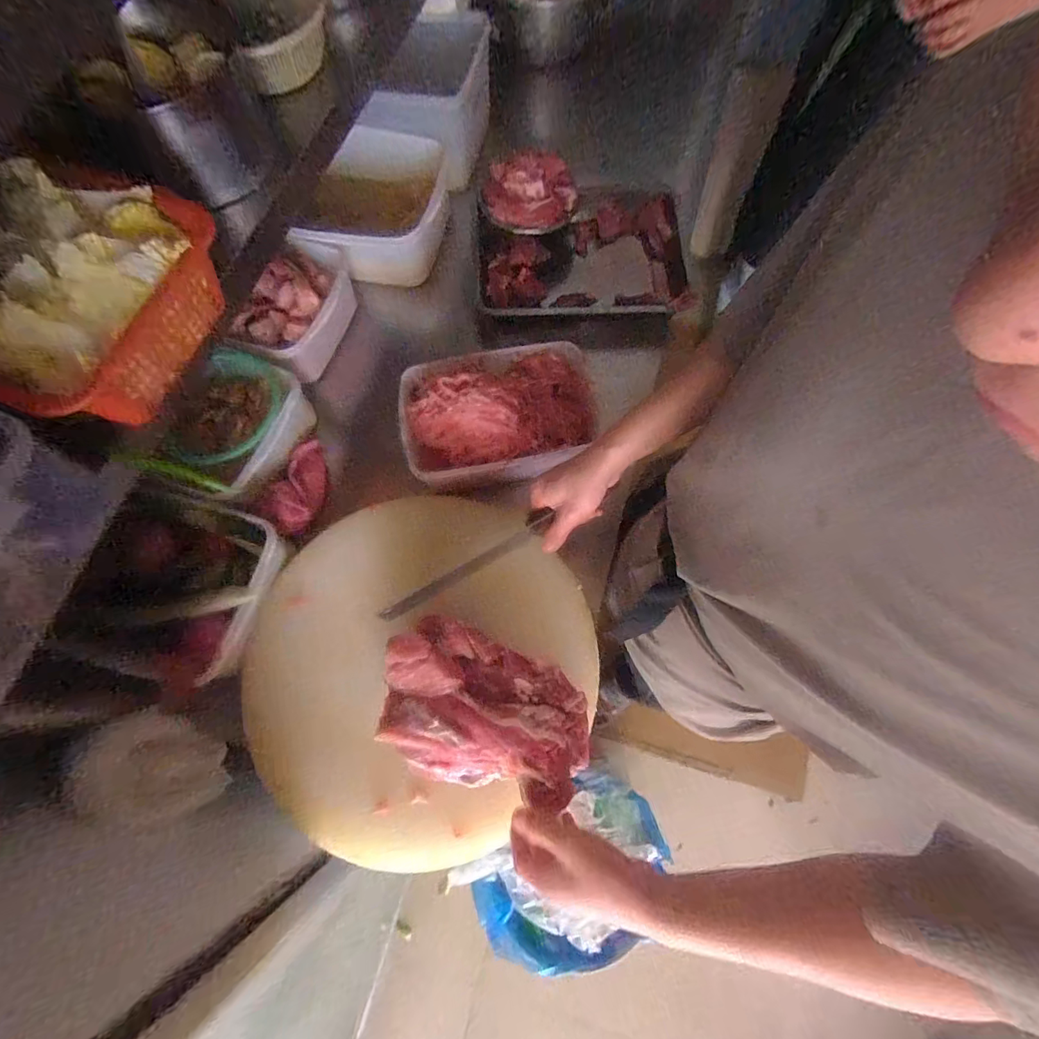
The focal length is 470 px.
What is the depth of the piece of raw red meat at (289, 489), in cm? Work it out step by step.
Opposite edges: (322, 445), (262, 517)
Physical span ≈ 13.0 cm
Span in pixels = √((322 − 262)² + (517 − 445)²) = 94 px
Depth = focal length × physical span ÷ span in pixels = 470 × 13.0 ÷ 94 = 65.0 cm
